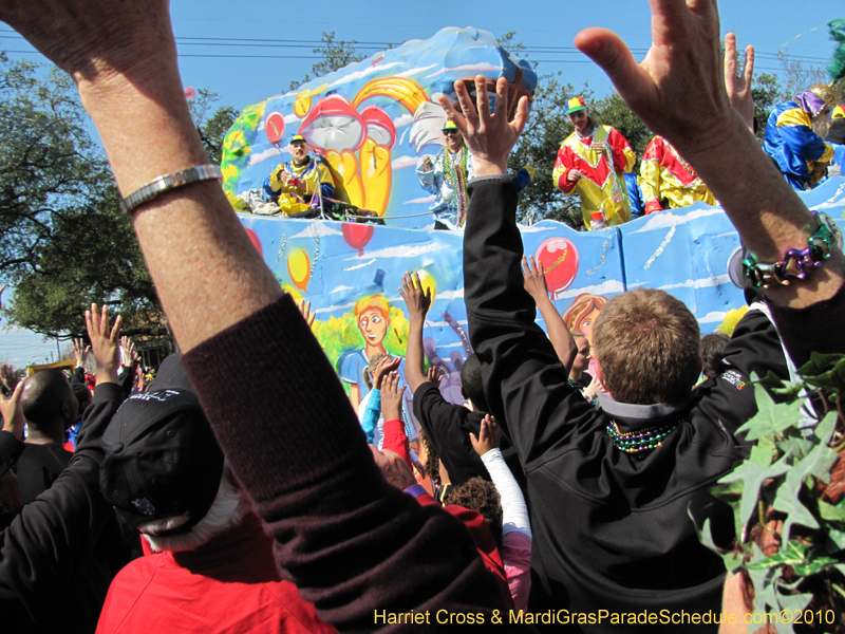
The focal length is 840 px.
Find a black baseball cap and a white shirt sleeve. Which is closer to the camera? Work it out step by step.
Black baseball cap: pixel (161, 453), depth ≈ 116.3 cm
White shirt sleeve: pixel (507, 493), depth ≈ 171.9 cm
Comparison: 116.3 < 171.9
Closer: black baseball cap
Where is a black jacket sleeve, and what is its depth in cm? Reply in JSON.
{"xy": [512, 332], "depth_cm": 140.6}
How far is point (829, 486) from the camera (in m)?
0.833
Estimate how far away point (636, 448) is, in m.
1.329
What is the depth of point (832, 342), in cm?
96.7
